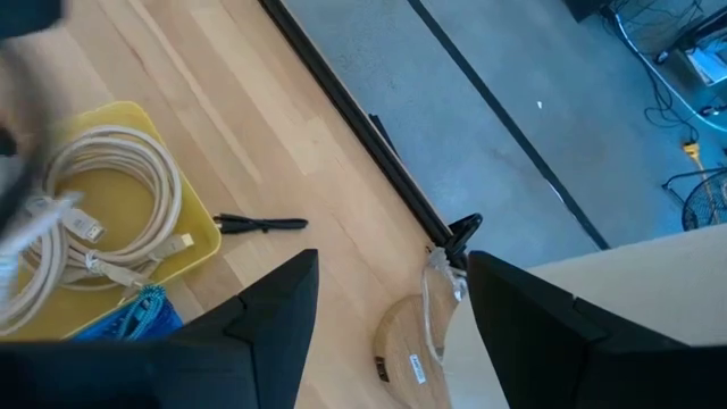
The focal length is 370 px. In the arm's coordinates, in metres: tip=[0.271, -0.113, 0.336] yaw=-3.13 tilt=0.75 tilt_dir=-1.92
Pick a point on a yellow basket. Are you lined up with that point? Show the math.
Yellow basket: at (117, 203)
Going straight down, the gripper lands at: (274, 312)
Error right in the picture ≈ -0.180 m
Error up in the picture ≈ 0.111 m
Picture right, in the arm's axes = (cos(yaw), sin(yaw)) = (cos(-3.13), sin(-3.13)) = (-1.000, -0.012)
Picture up, in the arm's axes = (-sin(yaw), cos(yaw)) = (0.012, -1.000)
Move = error right × picture right + error up × picture up = -0.180 × (-1.000, -0.012) + 0.111 × (0.012, -1.000) = (0.181, -0.109) m
Target = tip + move = (0.271, -0.113) + (0.181, -0.109) = (0.452, -0.222) m
Length of the move = √(0.181² + (-0.109)²) = 0.211 m
Lined up (within 0.02 m)? 0.211 ≥ 0.02, so no
